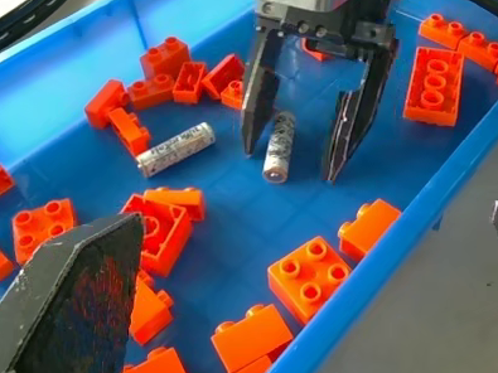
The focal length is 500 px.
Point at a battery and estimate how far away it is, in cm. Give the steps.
Location: (201, 136)
Edge pixels: (139, 168), (212, 130)
Apparent size = sqrt((212 - 139)**2 + (168 - 130)**2) = 82 px
Real size ~ 4.5 cm
Depth = focal length * real size / apparent size = 500 * 4.5 / 82 = 27.4 cm
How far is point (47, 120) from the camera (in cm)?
28.5
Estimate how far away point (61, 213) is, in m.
0.249
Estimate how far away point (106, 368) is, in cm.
7.9
